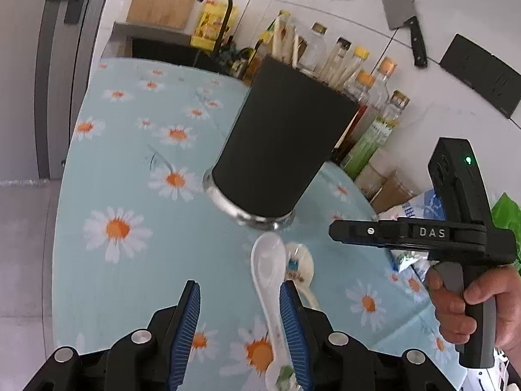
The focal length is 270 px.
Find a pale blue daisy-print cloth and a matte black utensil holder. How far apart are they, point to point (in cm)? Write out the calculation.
Pale blue daisy-print cloth: at (139, 227), depth: about 22.7 cm
Matte black utensil holder: at (291, 121), depth: about 21.3 cm
Gap across the image: about 16.3 cm
Depth gap = 22.7 - 21.3 = 1.4 cm
Total distance = sqrt(gap across the image^2 + depth gap^2) = sqrt(16.3^2 + 1.4^2) = 16.4 cm
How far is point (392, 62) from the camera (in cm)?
38.8
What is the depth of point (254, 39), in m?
0.856
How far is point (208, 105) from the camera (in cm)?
48.5
